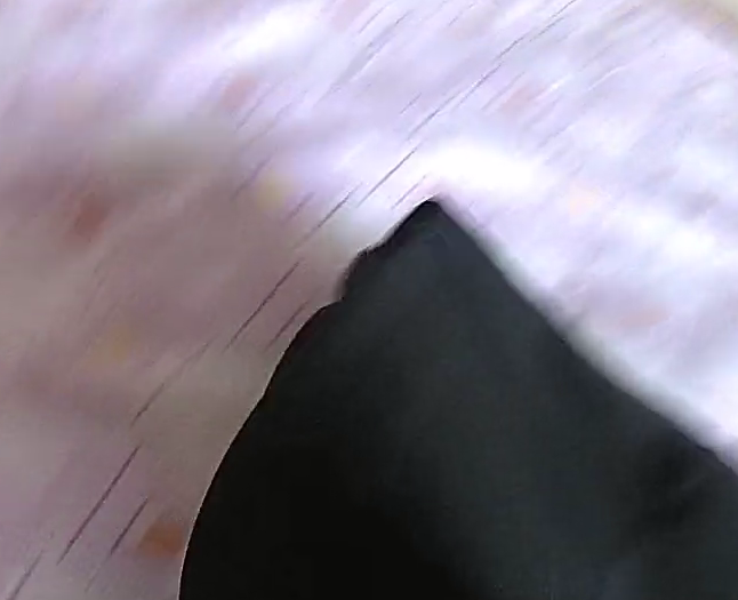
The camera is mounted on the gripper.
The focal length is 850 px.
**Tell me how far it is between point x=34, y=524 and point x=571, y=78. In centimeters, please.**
About 30.5 centimetres.

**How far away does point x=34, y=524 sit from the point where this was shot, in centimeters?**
About 19.5 centimetres.

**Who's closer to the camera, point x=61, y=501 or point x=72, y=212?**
Point x=61, y=501.

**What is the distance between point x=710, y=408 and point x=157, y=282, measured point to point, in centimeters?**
About 18.8 centimetres.

